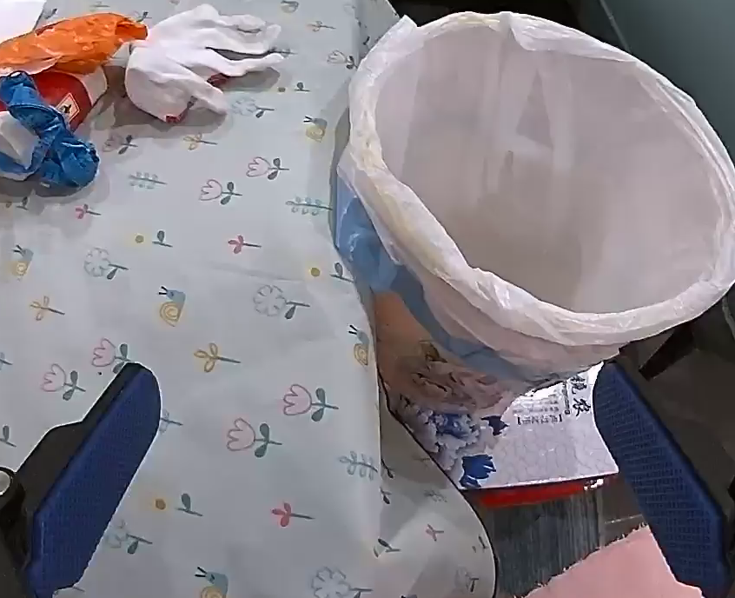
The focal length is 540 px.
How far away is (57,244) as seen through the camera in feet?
0.860

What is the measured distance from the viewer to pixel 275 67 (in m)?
0.333

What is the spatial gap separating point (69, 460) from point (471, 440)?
429mm

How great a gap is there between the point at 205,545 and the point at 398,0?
1.134m

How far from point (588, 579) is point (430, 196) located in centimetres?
32.9

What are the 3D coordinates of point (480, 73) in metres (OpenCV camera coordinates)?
(0.085, -0.167, 0.372)

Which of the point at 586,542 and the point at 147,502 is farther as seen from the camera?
the point at 586,542

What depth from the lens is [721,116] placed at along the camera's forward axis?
1.544ft

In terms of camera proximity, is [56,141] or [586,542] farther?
[586,542]

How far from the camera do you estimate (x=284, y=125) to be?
0.310 meters

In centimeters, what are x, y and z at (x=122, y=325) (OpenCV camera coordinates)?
(-12.0, 1.6, 24.7)

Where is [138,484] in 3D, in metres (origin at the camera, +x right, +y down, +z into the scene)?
(-0.100, 0.085, 0.215)

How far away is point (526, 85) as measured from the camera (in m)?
0.377

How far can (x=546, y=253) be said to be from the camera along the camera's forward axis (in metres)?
0.488

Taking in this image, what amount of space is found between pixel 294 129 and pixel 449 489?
0.242m

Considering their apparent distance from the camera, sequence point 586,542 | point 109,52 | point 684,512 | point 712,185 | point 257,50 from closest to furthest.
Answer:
point 684,512
point 109,52
point 712,185
point 257,50
point 586,542

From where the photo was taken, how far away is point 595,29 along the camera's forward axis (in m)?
0.711

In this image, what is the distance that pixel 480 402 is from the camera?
0.434 meters

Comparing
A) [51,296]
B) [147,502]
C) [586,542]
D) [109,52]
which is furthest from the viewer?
[586,542]

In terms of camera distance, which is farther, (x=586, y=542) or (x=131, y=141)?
(x=586, y=542)

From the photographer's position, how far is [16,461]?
209mm

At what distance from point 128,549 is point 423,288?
0.622ft

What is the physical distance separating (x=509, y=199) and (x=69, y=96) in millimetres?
371
